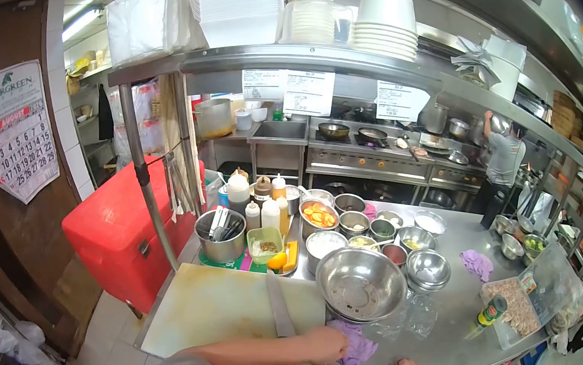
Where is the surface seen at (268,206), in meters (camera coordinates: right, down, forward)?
(-0.077, 0.081, 0.798)

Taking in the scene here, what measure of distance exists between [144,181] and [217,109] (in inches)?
55.01

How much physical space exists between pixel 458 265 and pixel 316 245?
0.629m

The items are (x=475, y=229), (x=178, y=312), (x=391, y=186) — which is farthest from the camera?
(x=391, y=186)

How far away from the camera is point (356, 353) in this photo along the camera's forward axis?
460mm

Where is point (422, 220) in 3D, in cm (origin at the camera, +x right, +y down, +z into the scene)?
(57.1, 14.9, 89.5)

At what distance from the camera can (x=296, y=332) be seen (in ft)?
1.727

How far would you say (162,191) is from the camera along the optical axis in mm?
903

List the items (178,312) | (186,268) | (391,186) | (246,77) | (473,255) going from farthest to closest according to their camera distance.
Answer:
1. (391,186)
2. (473,255)
3. (186,268)
4. (178,312)
5. (246,77)

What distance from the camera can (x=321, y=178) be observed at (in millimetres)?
2237

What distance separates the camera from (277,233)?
2.626 feet

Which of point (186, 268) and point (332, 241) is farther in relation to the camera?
point (332, 241)

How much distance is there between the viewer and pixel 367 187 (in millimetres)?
2405

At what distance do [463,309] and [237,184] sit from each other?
937 millimetres

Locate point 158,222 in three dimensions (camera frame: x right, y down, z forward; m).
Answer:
(-0.386, 0.111, 0.601)

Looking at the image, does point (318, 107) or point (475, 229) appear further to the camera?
point (475, 229)

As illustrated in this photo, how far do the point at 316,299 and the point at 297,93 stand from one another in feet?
1.812

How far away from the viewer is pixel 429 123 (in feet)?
6.848

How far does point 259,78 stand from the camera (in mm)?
367

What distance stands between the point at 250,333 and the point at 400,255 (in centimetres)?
57.7

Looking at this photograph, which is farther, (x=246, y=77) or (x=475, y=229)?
(x=475, y=229)

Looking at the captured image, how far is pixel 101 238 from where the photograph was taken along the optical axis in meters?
0.621

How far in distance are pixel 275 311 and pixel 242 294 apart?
108 mm
